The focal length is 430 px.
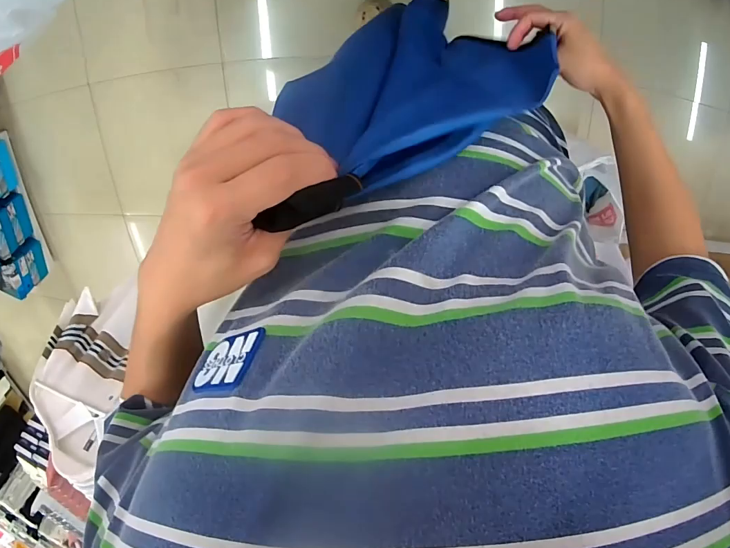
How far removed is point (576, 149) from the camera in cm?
115.1

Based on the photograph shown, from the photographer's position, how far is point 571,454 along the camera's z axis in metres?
0.16

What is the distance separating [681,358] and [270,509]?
243mm

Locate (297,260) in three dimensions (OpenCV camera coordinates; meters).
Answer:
(-0.044, -0.009, 0.278)

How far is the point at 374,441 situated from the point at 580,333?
0.363 feet

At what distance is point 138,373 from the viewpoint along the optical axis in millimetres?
307

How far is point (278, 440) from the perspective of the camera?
0.597 feet

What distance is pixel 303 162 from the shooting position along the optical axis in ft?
0.69

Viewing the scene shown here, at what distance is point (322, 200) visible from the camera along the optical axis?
8.97 inches

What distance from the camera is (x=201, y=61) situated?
1.24 meters

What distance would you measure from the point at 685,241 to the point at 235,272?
37.5cm

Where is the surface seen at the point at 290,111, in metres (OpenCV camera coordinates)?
(-0.053, -0.117, 0.287)

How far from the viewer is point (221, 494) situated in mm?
170

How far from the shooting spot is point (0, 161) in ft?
4.74

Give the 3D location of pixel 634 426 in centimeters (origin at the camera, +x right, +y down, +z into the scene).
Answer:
(12.4, 6.9, 15.6)
